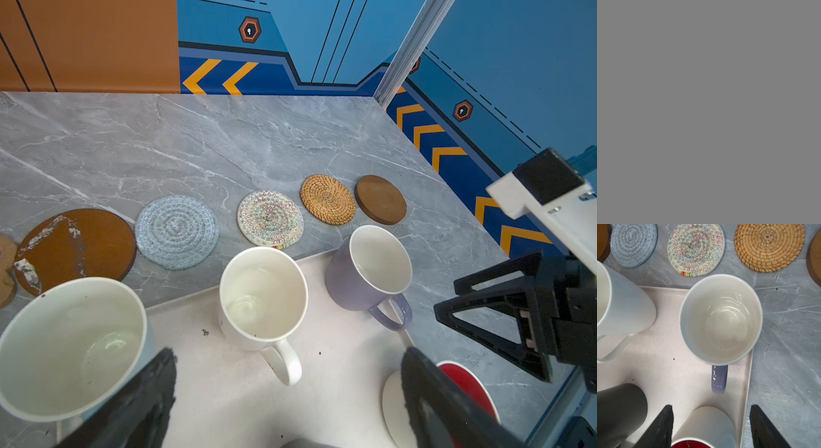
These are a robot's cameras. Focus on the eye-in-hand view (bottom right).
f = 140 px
Prompt: How far forward is the lavender mug located at (x=720, y=318), measured from the fingertips along where the gripper points? No need to be exact.
Response: around 15 cm

Prompt: Is the flat cream-beige tray located at (x=655, y=368) less than 40 cm away from the gripper tips or not? Write 1 for yes and 0 for no.
Response: 1

Prompt: What's the vertical misalignment between the gripper heading and the lavender mug located at (x=720, y=318), seen in the wrist cam? No need to be exact.
Response: 1 cm up

Prompt: does the gripper need to shift left to line up with the lavender mug located at (x=720, y=318)
Write 1 for yes and 0 for no.
Response: 0

